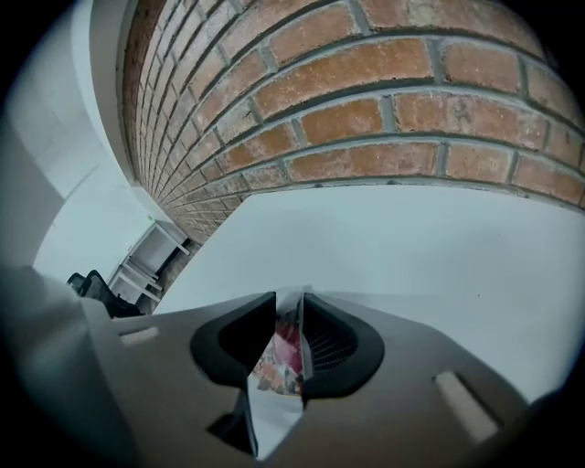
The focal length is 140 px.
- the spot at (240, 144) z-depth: 23 cm
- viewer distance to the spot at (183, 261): 180 cm
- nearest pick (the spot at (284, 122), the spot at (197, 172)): the spot at (284, 122)
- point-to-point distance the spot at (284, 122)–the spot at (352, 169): 12 cm
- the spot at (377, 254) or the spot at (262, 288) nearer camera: the spot at (377, 254)
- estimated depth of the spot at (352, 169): 18 cm
